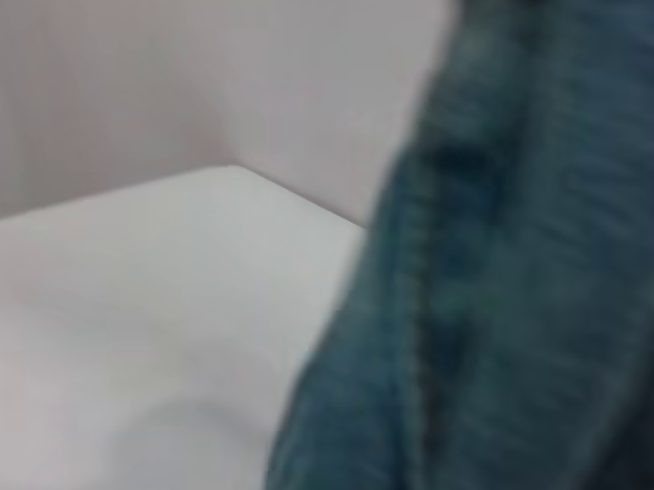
1. which is deeper pixel (127, 260) or pixel (257, 425)
Answer in JSON.
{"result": "pixel (127, 260)"}
2. pixel (181, 470) vs pixel (10, 327), which is further away
Answer in JSON.
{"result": "pixel (10, 327)"}
3. Depth to pixel (11, 406), please. I need it in centimetres. A rough figure will do. Answer in JSON.
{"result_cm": 40}
4. Q: distance between pixel (257, 425) and pixel (11, 406)? I need it in centimetres. A rough figure will do. Answer in JSON.
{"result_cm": 13}
5. How much distance lies between pixel (67, 273) and pixel (170, 406), point to point? I need it in centimetres. A rough figure will do. Answer in JSON.
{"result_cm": 18}
6. Of the two, pixel (170, 406) and pixel (67, 273), which one is farther back? Answer in JSON.
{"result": "pixel (67, 273)"}
